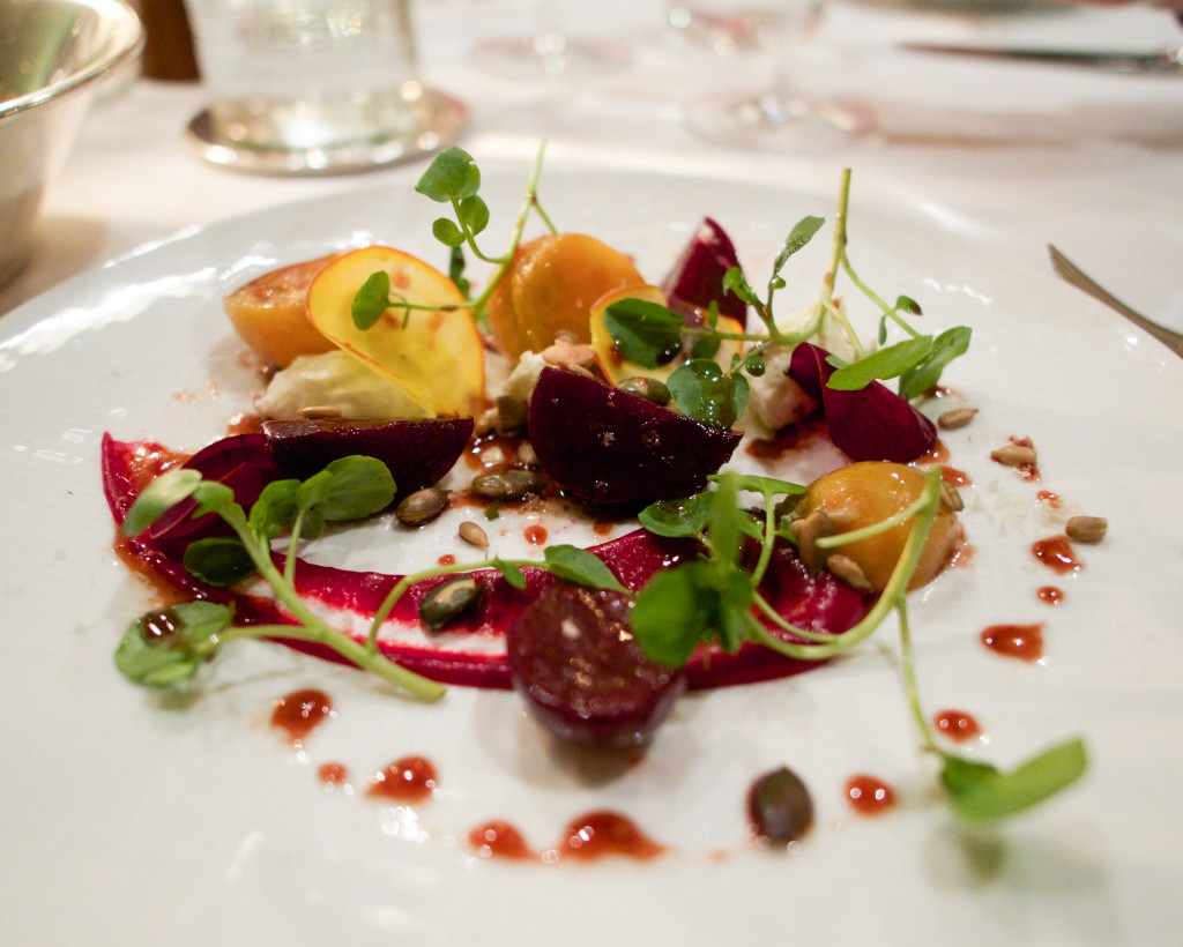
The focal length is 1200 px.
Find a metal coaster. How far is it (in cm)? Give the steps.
Pixel: (340, 157)
Edge pixels: (200, 157), (464, 129)
Size in pixels = sqrt((464 - 200)**2 + (157 - 129)**2) = 265 px
True size ~ 9.0 cm
Distance = focal length * true size / size in pixels = 1200 * 9.0 / 265 = 40.8 cm
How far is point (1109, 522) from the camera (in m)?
0.224
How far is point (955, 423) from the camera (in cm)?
25.4
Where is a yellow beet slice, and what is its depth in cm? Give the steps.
Pixel: (875, 506)
Edge pixels: (819, 478), (947, 561)
Size in pixels = sqrt((947 - 819)**2 + (561 - 478)**2) = 153 px
True size ~ 2.8 cm
Distance = focal length * true size / size in pixels = 1200 * 2.8 / 153 = 22.0 cm
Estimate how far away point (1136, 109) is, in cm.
42.9
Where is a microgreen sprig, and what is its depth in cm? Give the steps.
Pixel: (737, 609)
Edge pixels: (645, 509), (1064, 787)
Size in pixels = sqrt((1064 - 645)**2 + (787 - 509)**2) = 503 px
True size ~ 7.8 cm
Distance = focal length * true size / size in pixels = 1200 * 7.8 / 503 = 18.6 cm
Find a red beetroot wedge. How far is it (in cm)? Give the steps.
Pixel: (374, 441)
Edge pixels: (267, 441), (461, 448)
Size in pixels = sqrt((461 - 267)**2 + (448 - 441)**2) = 194 px
True size ~ 3.9 cm
Distance = focal length * true size / size in pixels = 1200 * 3.9 / 194 = 24.1 cm
